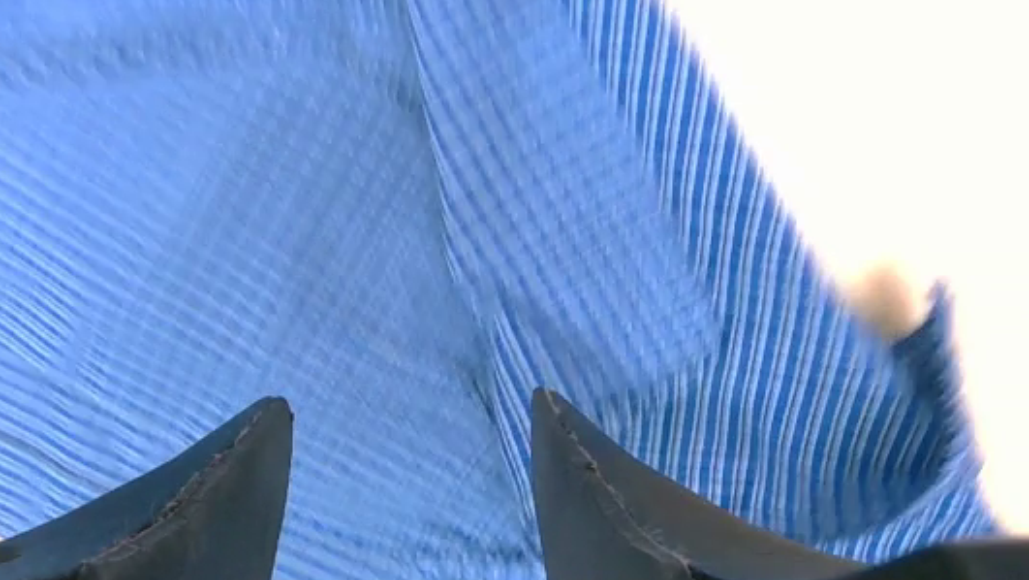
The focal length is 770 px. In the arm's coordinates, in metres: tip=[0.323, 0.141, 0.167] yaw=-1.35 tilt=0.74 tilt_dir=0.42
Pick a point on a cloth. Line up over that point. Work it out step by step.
Cloth: at (196, 127)
Going straight down, the gripper lands at: (487, 313)
Error right in the picture ~ -0.106 m
Error up in the picture ~ 0.068 m
Picture right, in the arm's axes = (cos(yaw), sin(yaw)) = (cos(-1.35), sin(-1.35)) = (0.219, -0.976)
Picture up, in the arm's axes = (-sin(yaw), cos(yaw)) = (0.976, 0.219)
Move = error right * picture right + error up * picture up = -0.106 * (0.219, -0.976) + 0.068 * (0.976, 0.219) = (0.043, 0.118) m
Target = tip + move = (0.323, 0.141) + (0.043, 0.118) = (0.366, 0.259) m
Distance to move = sqrt(0.043**2 + 0.118**2) = 0.126 m
Lined up before the move (within 0.02 m)? 0.126 >= 0.02, so no
